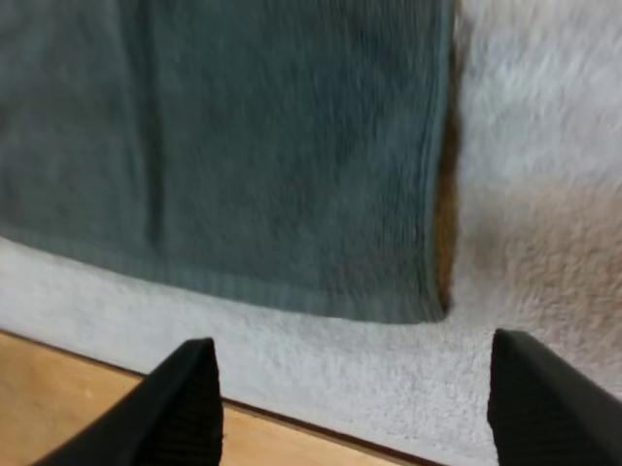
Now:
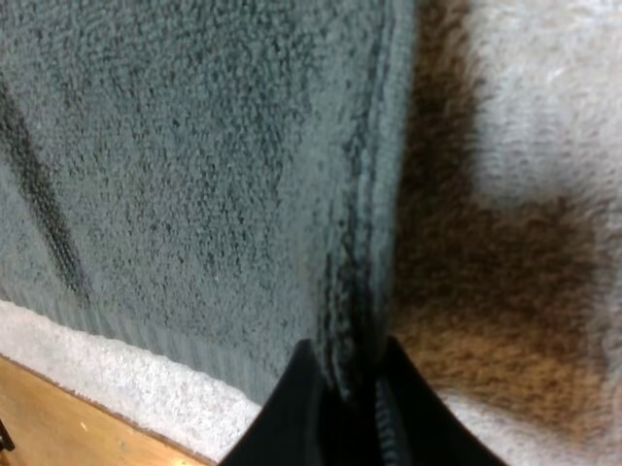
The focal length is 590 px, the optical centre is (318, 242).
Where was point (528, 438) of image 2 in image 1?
[465, 335]
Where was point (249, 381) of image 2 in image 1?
[279, 322]
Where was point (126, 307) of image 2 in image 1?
[187, 274]
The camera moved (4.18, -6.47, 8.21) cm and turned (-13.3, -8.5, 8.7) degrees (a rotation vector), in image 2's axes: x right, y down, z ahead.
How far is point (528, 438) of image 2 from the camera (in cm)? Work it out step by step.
Same point in image 1: (465, 335)
Lens distortion: small
Corrected for the turn = (465, 335) rotated by (13.3, 8.5, -8.7) degrees = (564, 167)
Shift in y = 167 - 438 = -271 px
Pixels from centre = 167 - 242 = -75 px
Depth = (focal length · move down - pixels from centre · move ahead) / shift = (590 · (-6.47) - (-75) · 8.21) / (-271) = (-3817.3 - (-615.75)) / (-271) = -3201.55 / (-271) = 11.8 cm
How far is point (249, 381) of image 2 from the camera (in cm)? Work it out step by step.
Same point in image 1: (279, 322)
Lens distortion: small
Corrected for the turn = (279, 322) rotated by (13.3, 8.5, -8.7) degrees = (369, 183)
Shift in y = 183 - 381 = -198 px
Pixels from centre = 183 - 242 = -59 px
Depth = (focal length · move down - pixels from centre · move ahead) / shift = (590 · (-6.47) - (-59) · 8.21) / (-198) = (-3817.3 - (-484.39)) / (-198) = -3332.91 / (-198) = 16.8 cm
